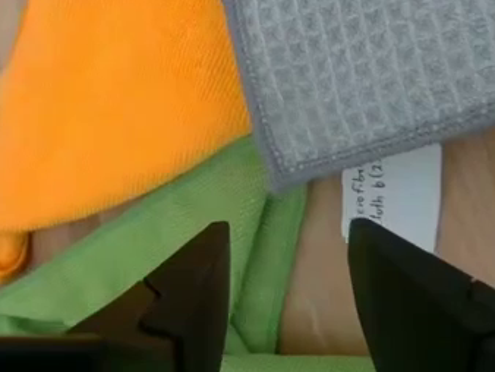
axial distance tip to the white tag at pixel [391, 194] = 6.5 cm
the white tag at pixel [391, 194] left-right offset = 4.5 cm right
